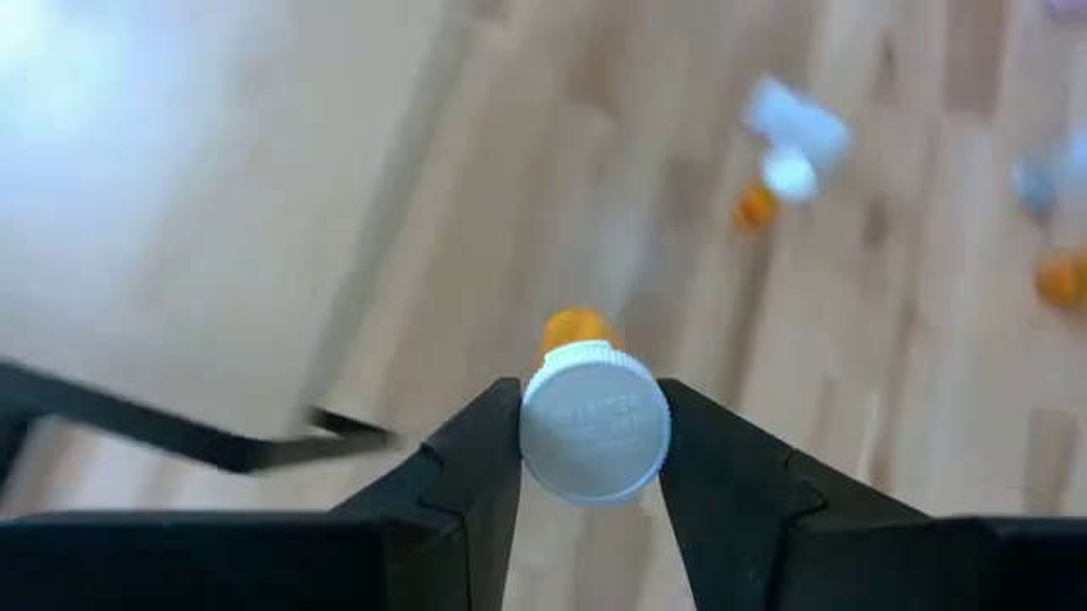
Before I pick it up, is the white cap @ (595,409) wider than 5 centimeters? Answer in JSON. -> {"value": false}
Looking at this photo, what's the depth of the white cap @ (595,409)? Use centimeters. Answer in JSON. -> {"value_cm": 8.8}
